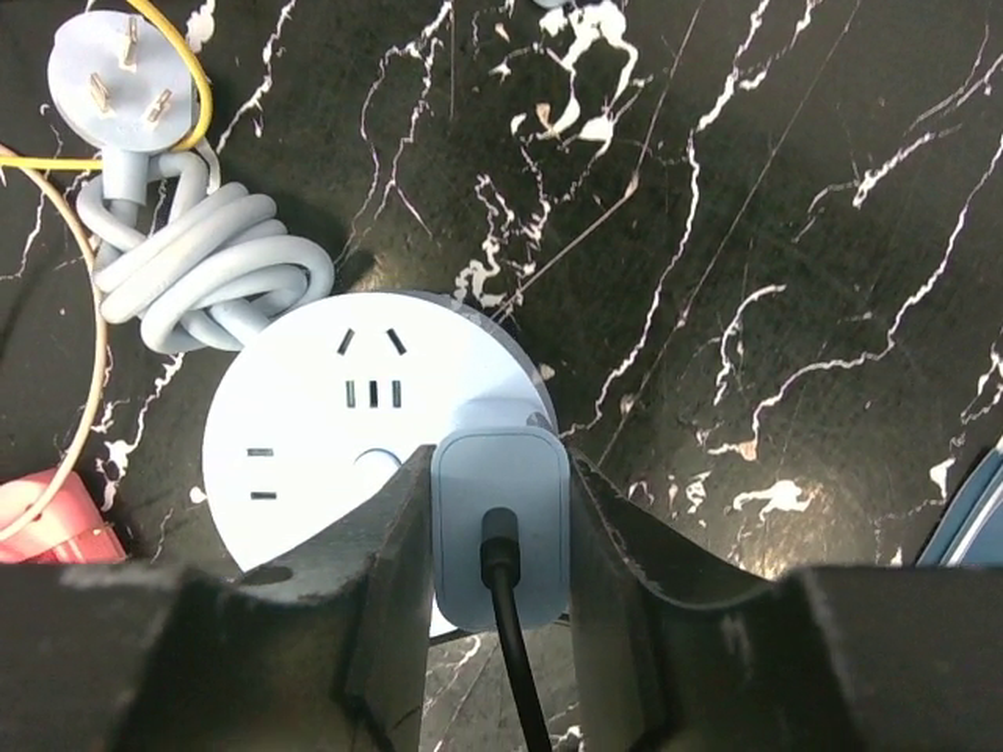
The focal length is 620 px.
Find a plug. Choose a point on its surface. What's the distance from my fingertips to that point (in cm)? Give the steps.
Where the fingertips would meet: at (500, 463), depth ≈ 14.9 cm
Plug: at (119, 82), depth ≈ 16.6 cm
Forward = object depth − fingertip depth = 16.6 − 14.9 = 1.7 cm
Right of the fingertips ≈ -10.5 cm
Down from the fingertips ≈ -10.2 cm
Straight-line distance = √(forward² + right² + down²) = √(1.7² + (-10.5)² + (-10.2)²) = 14.7 cm
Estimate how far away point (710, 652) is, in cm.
4.8
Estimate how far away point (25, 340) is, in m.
0.207
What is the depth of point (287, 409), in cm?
16.8
